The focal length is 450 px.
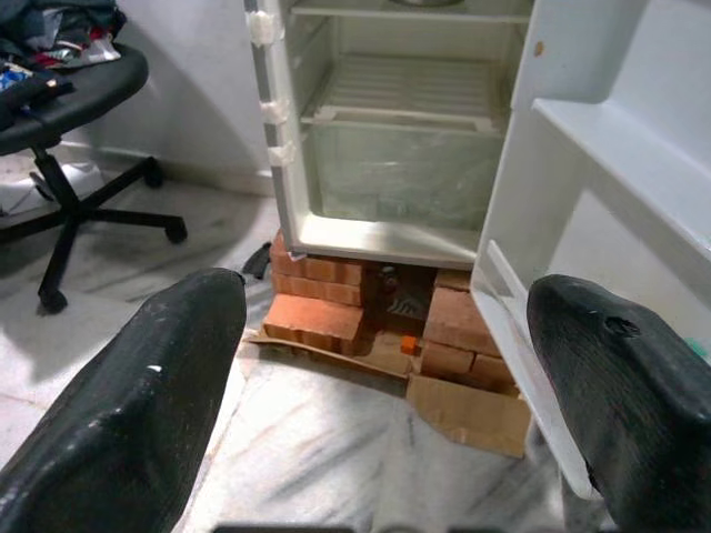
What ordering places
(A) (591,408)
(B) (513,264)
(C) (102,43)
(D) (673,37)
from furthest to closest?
(C) (102,43), (B) (513,264), (D) (673,37), (A) (591,408)

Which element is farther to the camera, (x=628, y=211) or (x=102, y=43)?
(x=102, y=43)

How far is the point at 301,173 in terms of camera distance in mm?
826

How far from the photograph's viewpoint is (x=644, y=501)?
64mm

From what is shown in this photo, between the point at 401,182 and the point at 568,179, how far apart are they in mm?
373

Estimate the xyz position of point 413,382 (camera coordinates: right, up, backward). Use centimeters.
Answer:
(9.9, -21.4, -84.1)

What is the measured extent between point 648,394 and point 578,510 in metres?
0.84

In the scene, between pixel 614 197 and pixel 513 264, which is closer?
pixel 614 197

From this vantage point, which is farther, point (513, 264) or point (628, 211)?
point (513, 264)

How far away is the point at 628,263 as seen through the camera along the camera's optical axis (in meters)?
0.44

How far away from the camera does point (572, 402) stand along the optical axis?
8.3cm

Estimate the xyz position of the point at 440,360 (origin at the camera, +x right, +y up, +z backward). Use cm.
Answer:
(15.0, -17.4, -84.9)

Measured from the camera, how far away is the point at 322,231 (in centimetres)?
88.2

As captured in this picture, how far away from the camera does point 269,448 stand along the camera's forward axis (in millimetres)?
814

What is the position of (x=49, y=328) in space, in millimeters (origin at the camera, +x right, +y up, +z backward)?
(-696, -136, -1010)

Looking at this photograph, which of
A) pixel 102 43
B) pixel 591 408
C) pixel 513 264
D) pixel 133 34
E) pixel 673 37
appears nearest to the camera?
pixel 591 408

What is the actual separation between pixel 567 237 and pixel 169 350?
1.764 ft

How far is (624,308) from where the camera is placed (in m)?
0.07

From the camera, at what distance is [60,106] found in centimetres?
86.0

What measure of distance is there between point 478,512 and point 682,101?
2.138 ft

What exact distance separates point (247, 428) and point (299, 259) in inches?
13.13

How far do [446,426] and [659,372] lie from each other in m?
0.82

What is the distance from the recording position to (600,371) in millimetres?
73
